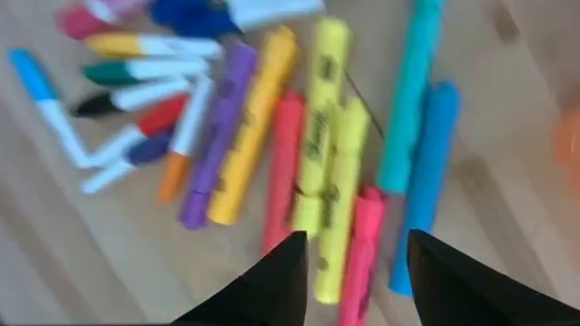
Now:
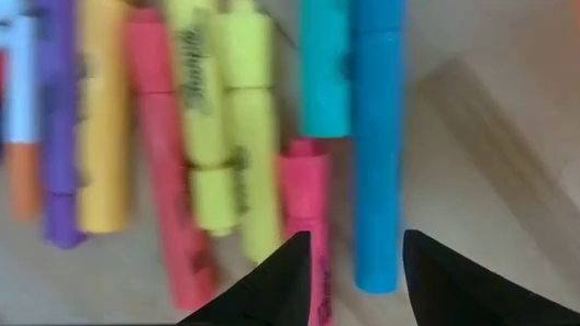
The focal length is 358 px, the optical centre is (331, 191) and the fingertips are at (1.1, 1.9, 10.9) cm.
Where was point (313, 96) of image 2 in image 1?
[388, 165]
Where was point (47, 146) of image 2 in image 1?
[201, 160]
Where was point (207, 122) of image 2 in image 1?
[316, 167]
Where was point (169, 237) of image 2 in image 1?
[270, 236]
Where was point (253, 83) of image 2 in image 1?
[352, 151]
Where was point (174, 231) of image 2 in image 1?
[275, 233]
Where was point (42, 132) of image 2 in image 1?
[198, 150]
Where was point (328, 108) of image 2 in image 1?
[397, 175]
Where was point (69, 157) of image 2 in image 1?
[215, 170]
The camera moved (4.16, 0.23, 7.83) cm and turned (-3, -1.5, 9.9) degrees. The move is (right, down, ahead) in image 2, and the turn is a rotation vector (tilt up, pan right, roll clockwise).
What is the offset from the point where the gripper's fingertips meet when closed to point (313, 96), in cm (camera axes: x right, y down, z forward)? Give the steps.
Match in image 1: (388, 165)
Lens distortion: small
Corrected for the turn = (388, 165) rotated by (3, 1.5, -9.9) degrees = (391, 136)
Disparity in x = 391 - 313 = 78 px
Pixels from centre = 391 - 331 = 60 px
Depth = (focal length * move right - pixels from centre * move ahead) / disparity = (358 * 4.16 - 60 * 7.83) / 78 = (1489.28 - 469.8) / 78 = 1019.48 / 78 = 13.1 cm
Right of the camera = (x - centre x) * depth / focal length = (313 - 331) * 13.1 / 358 = -0.7 cm
Down from the camera = (y - centre y) * depth / focal length = (96 - 191) * 13.1 / 358 = -3.5 cm
Offset = (right, down, depth) - fingertips = (-0.7, -3.5, 13.1) - (1.1, 1.9, 10.9) = (-1.8, -5.4, 2.2) cm
Between the fingers? no
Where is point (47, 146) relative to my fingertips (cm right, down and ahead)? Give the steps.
Match in image 1: (201, 160)
Lens distortion: small
Corrected for the turn = (201, 160) rotated by (3, 1.5, -9.9) degrees = (206, 163)
Disparity in x = 206 - 47 = 159 px
Pixels from centre = 206 - 331 = -125 px
Depth = (focal length * move right - pixels from centre * move ahead) / disparity = (358 * 4.16 - (-125) * 7.83) / 159 = (1489.28 - (-978.75)) / 159 = 2468.03 / 159 = 15.5 cm
Right of the camera ≈ -12.5 cm
Down from the camera ≈ -2.0 cm
Offset = (right, down, depth) - fingertips = (-12.5, -2.0, 15.5) - (1.1, 1.9, 10.9) = (-13.6, -3.9, 4.6) cm
Between the fingers? no
